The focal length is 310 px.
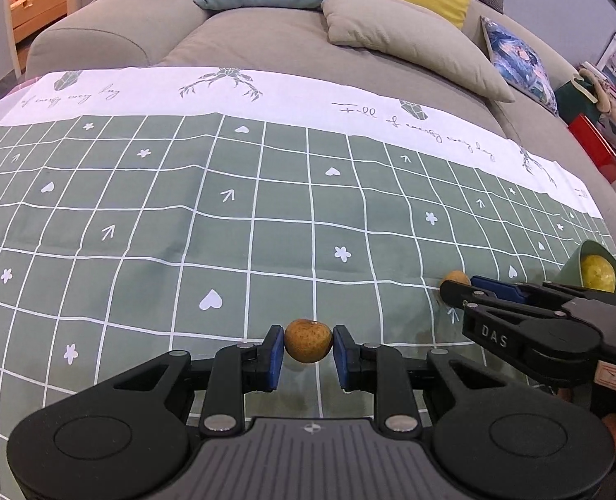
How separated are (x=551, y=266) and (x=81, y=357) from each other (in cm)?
48.2

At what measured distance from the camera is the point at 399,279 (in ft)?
0.785

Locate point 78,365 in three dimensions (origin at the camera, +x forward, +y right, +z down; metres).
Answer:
(0.146, -0.147, 0.072)

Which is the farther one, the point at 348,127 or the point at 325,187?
the point at 348,127

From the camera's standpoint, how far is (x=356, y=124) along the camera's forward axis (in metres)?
0.363

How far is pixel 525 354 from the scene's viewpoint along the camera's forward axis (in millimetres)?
114

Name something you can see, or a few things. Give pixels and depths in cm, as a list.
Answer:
- green checked cloth (185, 231): 22.0 cm
- small brown round fruit (308, 340): 13.7 cm
- grey sofa (268, 37): 49.7 cm

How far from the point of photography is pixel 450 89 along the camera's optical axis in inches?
21.36

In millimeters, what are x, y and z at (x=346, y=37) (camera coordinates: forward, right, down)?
(499, 73, -420)

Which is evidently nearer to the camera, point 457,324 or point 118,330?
point 118,330

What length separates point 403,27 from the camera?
49.9cm

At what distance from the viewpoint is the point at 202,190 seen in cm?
24.7

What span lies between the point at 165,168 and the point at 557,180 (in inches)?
26.98

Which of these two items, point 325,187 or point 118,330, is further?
point 325,187

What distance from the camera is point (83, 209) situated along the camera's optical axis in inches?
8.34

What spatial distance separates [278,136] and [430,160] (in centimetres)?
19.1

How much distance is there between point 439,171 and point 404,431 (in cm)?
35.4

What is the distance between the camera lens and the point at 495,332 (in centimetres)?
13.3
